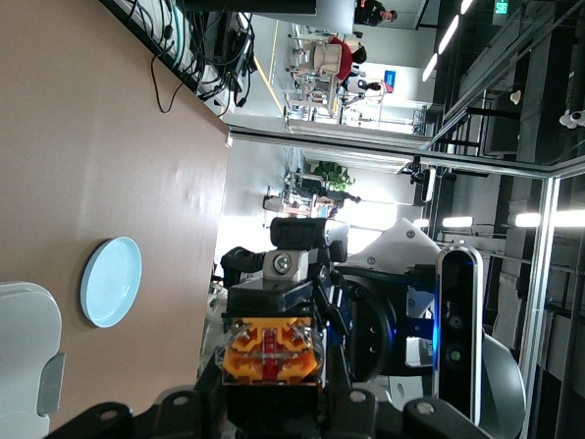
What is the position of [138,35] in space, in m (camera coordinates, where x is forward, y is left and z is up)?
(0.787, 0.314, 0.376)

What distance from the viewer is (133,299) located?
2.830 ft

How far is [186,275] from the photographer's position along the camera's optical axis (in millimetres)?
1196

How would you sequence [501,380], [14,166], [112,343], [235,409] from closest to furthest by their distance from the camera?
[235,409], [501,380], [14,166], [112,343]

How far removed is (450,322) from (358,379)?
0.231 ft

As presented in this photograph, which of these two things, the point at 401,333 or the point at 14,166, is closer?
the point at 401,333

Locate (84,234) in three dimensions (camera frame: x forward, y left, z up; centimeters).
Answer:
(69.6, 37.6, -2.7)

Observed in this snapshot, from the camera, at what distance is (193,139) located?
3.684 ft

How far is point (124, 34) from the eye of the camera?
28.88 inches

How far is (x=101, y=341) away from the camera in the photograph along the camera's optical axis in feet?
2.582

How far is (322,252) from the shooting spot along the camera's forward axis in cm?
21.8

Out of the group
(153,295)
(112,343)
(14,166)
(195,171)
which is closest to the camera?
(14,166)

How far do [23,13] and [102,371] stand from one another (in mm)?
663

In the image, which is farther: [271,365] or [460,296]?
[460,296]

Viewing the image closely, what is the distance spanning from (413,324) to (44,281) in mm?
600

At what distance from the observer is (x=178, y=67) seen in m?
0.937

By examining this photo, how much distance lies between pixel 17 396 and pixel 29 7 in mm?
490

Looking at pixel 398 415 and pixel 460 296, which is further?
pixel 460 296

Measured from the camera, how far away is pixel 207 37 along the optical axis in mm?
1017

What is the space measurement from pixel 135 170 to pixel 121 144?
0.078 metres

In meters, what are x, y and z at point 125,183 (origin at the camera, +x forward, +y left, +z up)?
(0.804, 0.350, 0.076)

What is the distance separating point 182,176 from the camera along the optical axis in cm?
107.8
